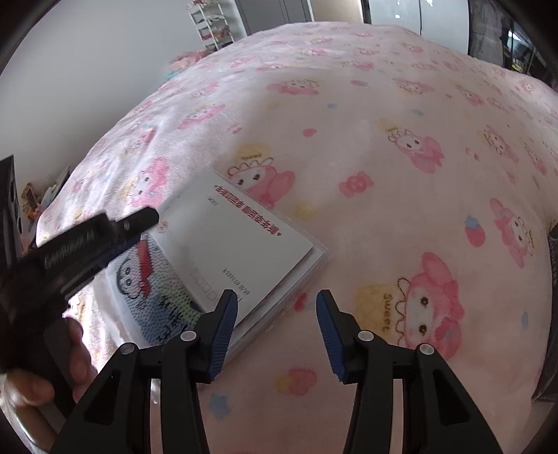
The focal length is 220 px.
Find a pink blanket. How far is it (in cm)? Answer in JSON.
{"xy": [401, 115], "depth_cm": 22.8}
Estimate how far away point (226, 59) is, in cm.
53.8
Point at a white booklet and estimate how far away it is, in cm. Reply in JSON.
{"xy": [237, 241], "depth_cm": 16.7}
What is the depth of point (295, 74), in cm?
33.4
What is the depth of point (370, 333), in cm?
7.6
